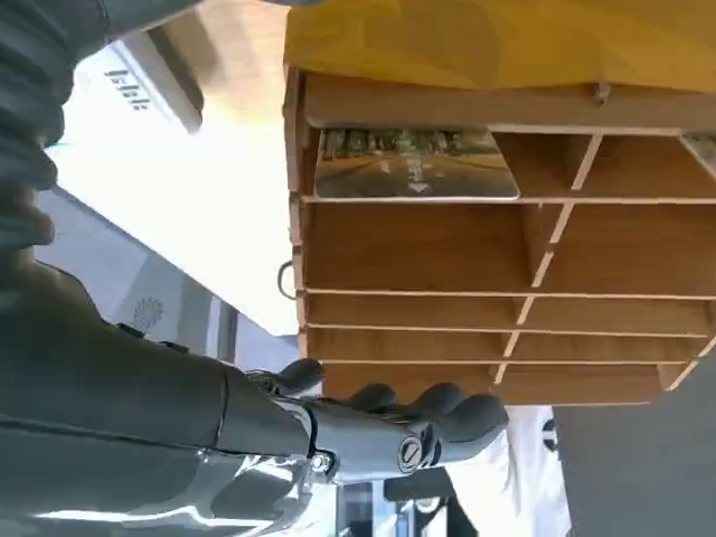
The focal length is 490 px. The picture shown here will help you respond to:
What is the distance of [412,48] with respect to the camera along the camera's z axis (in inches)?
6.21

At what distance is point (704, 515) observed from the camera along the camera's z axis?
1.044 feet

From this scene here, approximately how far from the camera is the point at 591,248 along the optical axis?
223 millimetres

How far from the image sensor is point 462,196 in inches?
4.98

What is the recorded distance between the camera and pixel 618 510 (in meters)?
0.325

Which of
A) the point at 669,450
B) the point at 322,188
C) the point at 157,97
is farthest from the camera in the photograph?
the point at 669,450

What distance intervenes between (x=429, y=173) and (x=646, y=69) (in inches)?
3.58

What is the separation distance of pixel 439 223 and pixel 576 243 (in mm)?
66

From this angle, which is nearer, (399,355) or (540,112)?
(540,112)

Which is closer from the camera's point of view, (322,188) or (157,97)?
(322,188)

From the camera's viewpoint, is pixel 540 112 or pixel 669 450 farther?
pixel 669 450

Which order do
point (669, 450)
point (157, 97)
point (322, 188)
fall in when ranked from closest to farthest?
1. point (322, 188)
2. point (157, 97)
3. point (669, 450)

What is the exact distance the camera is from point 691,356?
24.5 centimetres

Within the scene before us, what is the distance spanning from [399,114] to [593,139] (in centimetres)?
6.7

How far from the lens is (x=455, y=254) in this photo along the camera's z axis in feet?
0.713

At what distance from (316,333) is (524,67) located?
15.3cm

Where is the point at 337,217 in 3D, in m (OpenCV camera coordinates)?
(-0.009, -0.024, 0.226)

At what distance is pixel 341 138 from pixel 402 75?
0.096ft

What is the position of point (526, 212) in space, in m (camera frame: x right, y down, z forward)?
(0.078, -0.026, 0.220)

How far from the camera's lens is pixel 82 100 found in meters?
0.204

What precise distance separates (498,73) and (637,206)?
0.127m

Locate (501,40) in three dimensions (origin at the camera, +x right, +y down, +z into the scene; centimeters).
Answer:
(4.8, -7.7, 16.0)

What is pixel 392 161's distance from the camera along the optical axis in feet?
0.460
